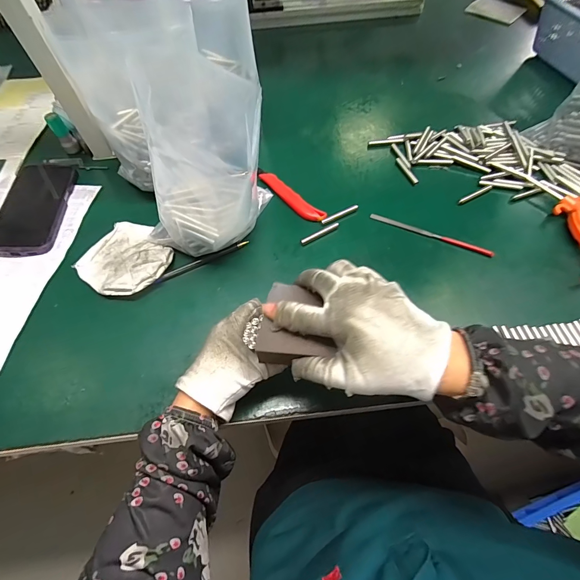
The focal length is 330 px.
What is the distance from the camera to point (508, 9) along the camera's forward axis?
2.505 ft

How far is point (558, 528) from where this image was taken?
2.540 ft

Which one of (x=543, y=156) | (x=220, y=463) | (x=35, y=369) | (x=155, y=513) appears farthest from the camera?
(x=543, y=156)

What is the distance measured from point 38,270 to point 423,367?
476 mm

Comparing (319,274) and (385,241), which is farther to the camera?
(385,241)

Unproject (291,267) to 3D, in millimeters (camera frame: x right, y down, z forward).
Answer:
(2, -29, 417)

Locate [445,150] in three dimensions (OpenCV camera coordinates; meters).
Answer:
(0.242, -0.218, 0.512)

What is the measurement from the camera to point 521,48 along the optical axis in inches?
27.20

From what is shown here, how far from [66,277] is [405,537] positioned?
464 millimetres

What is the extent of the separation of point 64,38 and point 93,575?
0.586 meters

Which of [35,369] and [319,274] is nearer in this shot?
[319,274]

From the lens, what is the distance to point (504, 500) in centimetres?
83.4

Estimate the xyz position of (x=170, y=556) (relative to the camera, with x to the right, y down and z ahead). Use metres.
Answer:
(-0.087, 0.194, 0.239)

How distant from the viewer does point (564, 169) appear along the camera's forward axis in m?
0.486

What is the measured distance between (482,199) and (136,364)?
50.2 centimetres

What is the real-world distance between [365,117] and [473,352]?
1.629ft

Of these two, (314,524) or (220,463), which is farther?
(314,524)

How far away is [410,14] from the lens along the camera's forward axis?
78.6 cm

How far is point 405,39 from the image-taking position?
77.1 centimetres

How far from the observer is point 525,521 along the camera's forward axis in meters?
0.809

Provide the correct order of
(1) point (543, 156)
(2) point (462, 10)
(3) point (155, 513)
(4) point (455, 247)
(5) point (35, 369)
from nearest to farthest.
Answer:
(3) point (155, 513)
(5) point (35, 369)
(4) point (455, 247)
(1) point (543, 156)
(2) point (462, 10)

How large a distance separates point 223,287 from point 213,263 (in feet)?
0.133

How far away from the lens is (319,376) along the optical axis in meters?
0.252
